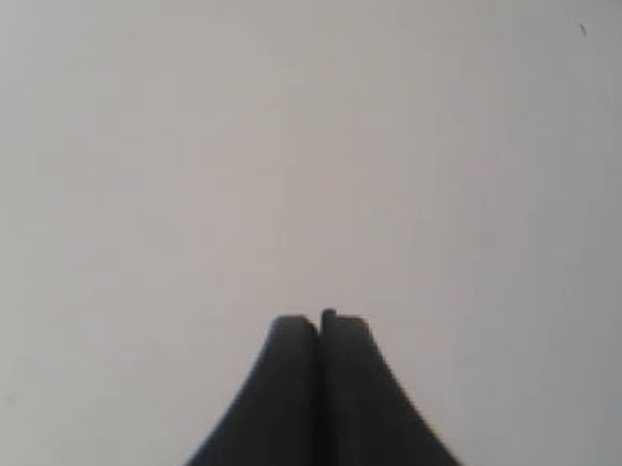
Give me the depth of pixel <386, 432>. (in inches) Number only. 3.4
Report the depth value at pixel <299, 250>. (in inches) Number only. 13.5
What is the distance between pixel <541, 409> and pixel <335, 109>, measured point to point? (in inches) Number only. 5.8
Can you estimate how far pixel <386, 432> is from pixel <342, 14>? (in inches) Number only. 12.3
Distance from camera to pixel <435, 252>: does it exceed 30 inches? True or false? false
